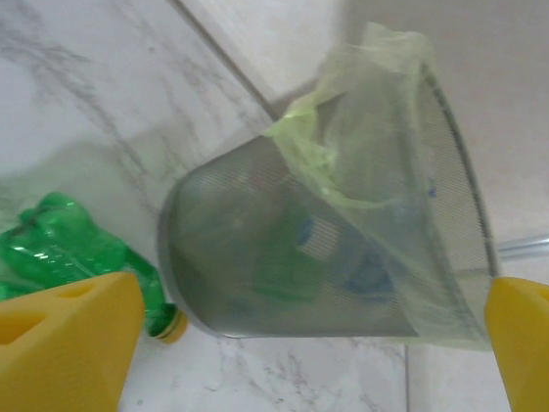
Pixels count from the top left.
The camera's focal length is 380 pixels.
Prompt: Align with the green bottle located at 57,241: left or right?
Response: left

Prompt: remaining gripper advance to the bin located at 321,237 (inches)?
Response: 6.1

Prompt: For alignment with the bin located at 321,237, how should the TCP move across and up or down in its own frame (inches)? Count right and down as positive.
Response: (0.2, 4.2)

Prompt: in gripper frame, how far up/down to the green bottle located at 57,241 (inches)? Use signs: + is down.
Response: 3.8

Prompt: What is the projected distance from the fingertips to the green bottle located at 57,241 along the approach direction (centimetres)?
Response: 13.5

